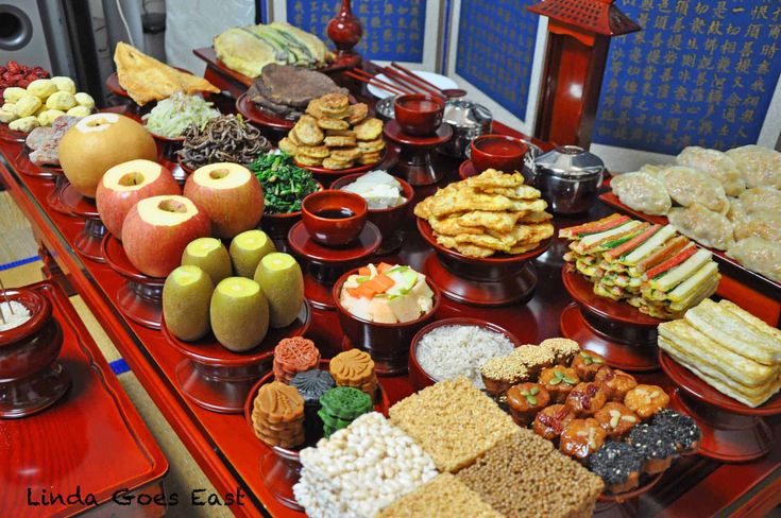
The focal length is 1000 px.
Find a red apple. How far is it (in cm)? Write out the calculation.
Pixel: (162, 232)
Edge pixels: (128, 258), (197, 206)
Size in the image = sqrt((197 - 128)**2 + (258 - 206)**2) = 86 px
True size ~ 8.2 cm
Depth = focal length * true size / size in the image = 1000 * 8.2 / 86 = 95.3 cm
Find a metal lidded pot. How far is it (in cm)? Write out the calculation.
Pixel: (569, 178)
Edge pixels: (537, 158), (596, 197)
Size in the image = sqrt((596 - 537)**2 + (197 - 158)**2) = 71 px
True size ~ 8.2 cm
Depth = focal length * true size / size in the image = 1000 * 8.2 / 71 = 115.5 cm
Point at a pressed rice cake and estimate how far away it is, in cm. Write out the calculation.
Pixel: (453, 422)
Edge pixels: (389, 412), (515, 432)
Size in the image = sqrt((515 - 389)**2 + (432 - 412)**2) = 128 px
True size ~ 10.0 cm
Depth = focal length * true size / size in the image = 1000 * 10.0 / 128 = 78.1 cm
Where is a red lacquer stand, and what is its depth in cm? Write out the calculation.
Pixel: (227, 366)
Edge pixels: (180, 386), (308, 328)
Size in the image = sqrt((308 - 180)**2 + (386 - 328)**2) = 141 px
True size ~ 12.5 cm
Depth = focal length * true size / size in the image = 1000 * 12.5 / 141 = 88.7 cm
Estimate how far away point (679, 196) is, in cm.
112.7
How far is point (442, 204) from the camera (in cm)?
102.2
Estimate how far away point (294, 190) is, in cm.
108.7
